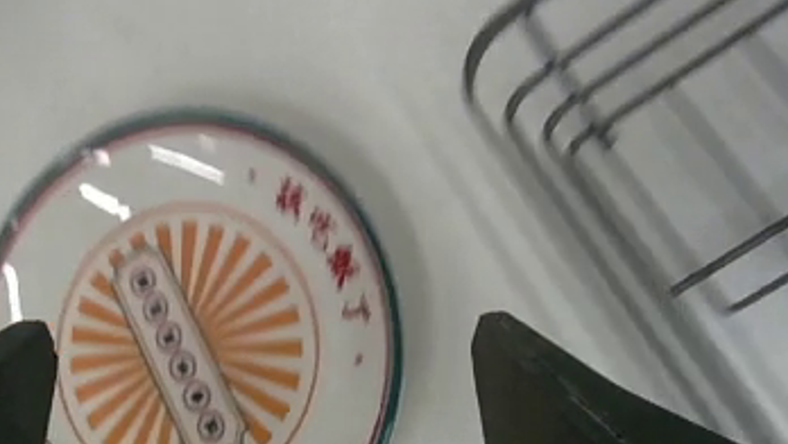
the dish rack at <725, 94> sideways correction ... right: 164 mm
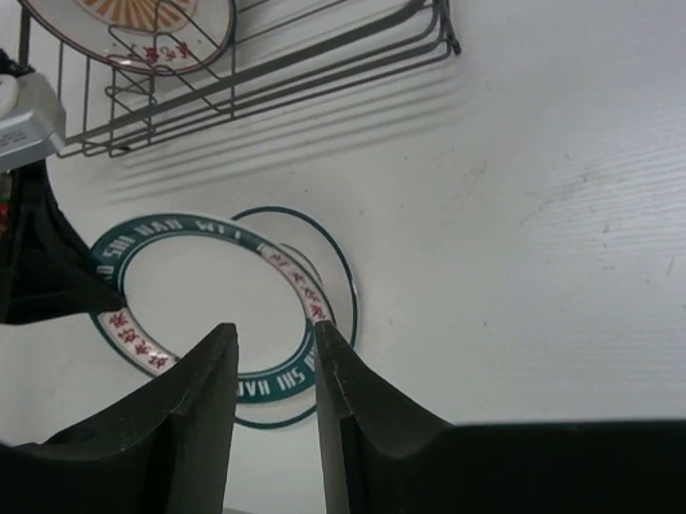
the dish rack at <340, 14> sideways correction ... right: 45 mm
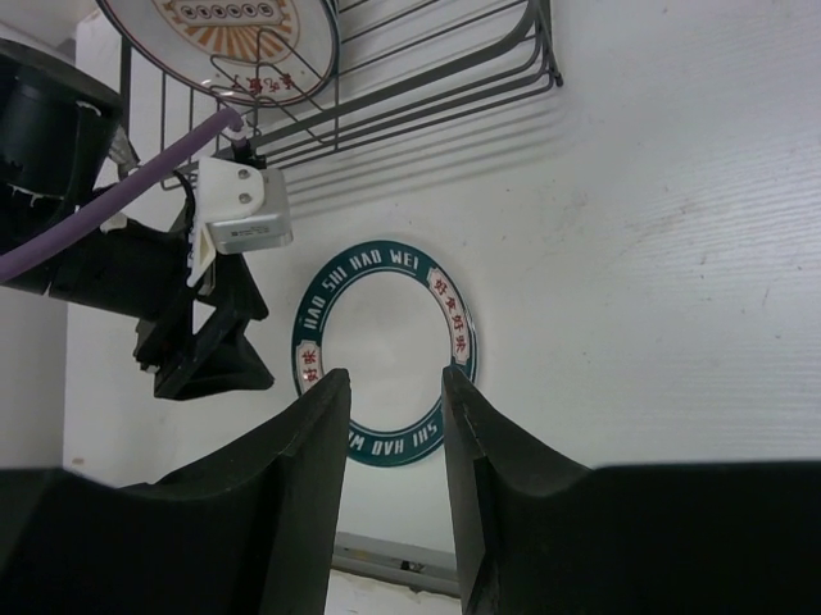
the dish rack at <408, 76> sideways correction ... right: 3 mm
